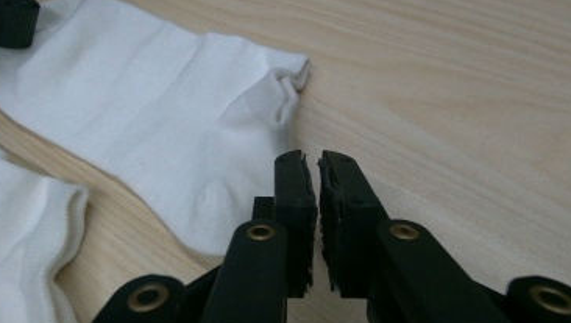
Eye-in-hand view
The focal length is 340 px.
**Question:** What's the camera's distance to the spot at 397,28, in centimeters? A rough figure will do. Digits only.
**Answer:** 16

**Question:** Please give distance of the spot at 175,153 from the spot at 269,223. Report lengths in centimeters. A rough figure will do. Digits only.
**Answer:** 6

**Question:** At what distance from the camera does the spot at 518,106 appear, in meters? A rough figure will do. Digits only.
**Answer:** 0.14

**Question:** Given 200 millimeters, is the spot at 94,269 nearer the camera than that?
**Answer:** Yes.

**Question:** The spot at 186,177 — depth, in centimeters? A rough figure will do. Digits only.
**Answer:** 11

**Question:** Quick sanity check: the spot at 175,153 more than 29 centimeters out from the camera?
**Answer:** No.

